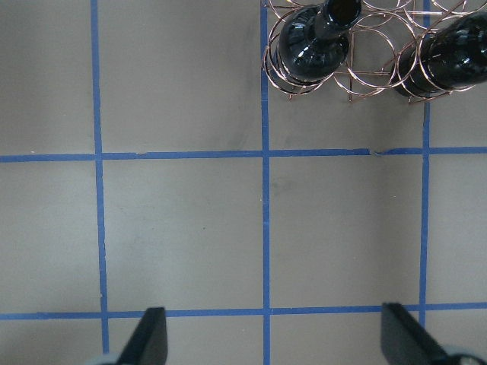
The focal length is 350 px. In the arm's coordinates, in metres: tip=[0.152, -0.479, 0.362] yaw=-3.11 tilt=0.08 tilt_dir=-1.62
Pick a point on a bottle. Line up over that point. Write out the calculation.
Bottle: at (453, 53)
Going straight down, the gripper lands at: (252, 218)
Gap right in the picture ≈ 0.205 m
Gap up in the picture ≈ 0.186 m
Picture right, in the arm's axes = (cos(yaw), sin(yaw)) = (cos(-3.11), sin(-3.11)) = (-1.000, -0.032)
Picture up, in the arm's axes = (-sin(yaw), cos(yaw)) = (0.032, -1.000)
Move = gap right × picture right + gap up × picture up = 0.205 × (-1.000, -0.032) + 0.186 × (0.032, -1.000) = (-0.199, -0.193) m
New position = tip + move = (0.152, -0.479) + (-0.199, -0.193) = (-0.047, -0.672) m
Distance to move = √((-0.199)² + (-0.193)²) = 0.277 m
Lined up before moving (within 0.02 m)? 0.277 ≥ 0.02, so no
